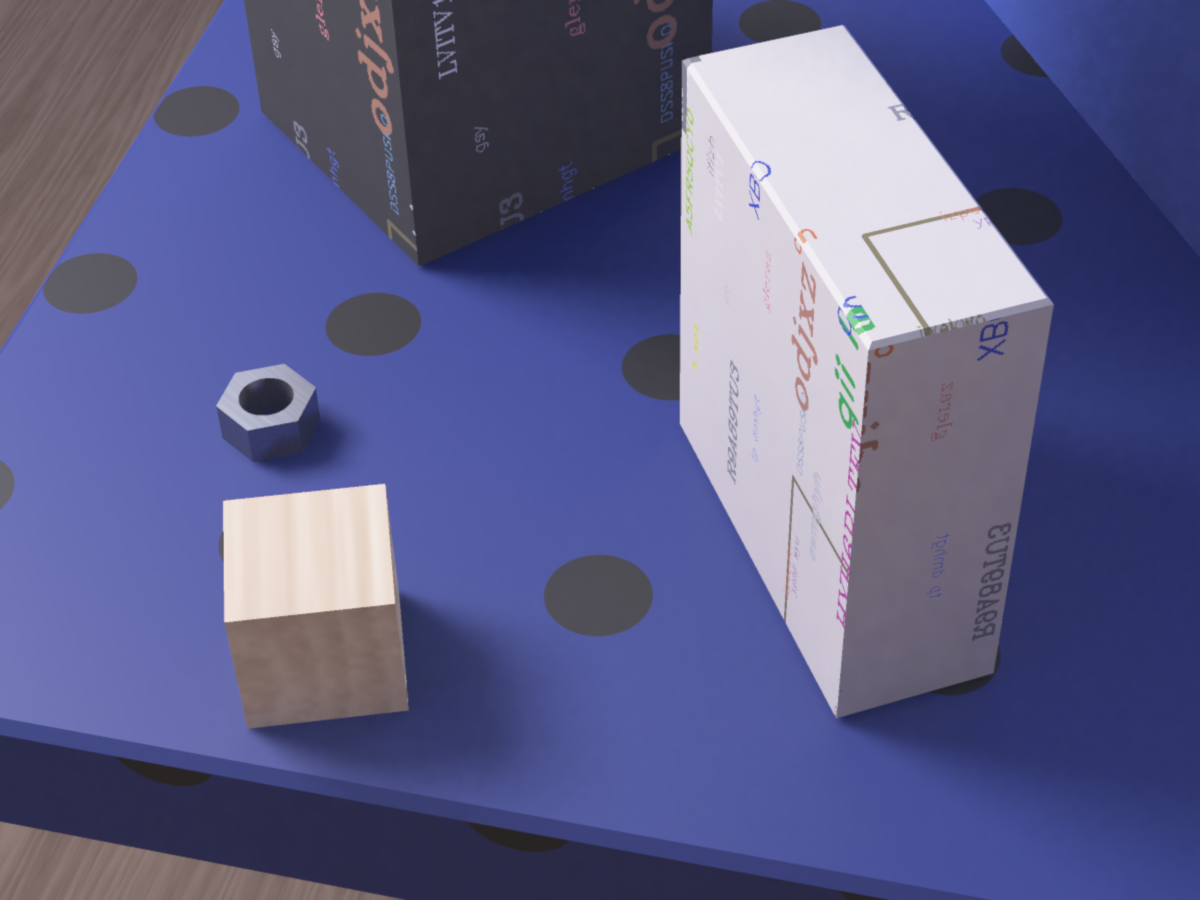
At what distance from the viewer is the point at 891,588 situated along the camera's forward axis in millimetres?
341

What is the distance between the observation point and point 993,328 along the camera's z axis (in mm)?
308

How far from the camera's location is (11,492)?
0.40 metres

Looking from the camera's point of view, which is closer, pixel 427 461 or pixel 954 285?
pixel 954 285

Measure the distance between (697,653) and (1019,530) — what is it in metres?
0.06

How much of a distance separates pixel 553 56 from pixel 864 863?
175 millimetres

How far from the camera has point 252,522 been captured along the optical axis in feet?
1.17

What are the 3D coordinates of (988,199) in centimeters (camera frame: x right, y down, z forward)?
(8.1, -5.2, 45.6)

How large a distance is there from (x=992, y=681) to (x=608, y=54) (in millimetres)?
153

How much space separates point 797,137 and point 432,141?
11.0 cm

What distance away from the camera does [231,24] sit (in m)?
0.51

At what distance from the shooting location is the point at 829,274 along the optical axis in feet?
1.03

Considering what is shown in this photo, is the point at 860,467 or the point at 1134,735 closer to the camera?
the point at 860,467

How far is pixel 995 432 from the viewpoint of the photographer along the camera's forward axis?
323mm

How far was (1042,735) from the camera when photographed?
1.171 ft

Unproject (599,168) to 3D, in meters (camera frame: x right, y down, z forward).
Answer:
(0.000, -0.059, 0.458)

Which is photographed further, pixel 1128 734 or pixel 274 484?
pixel 274 484
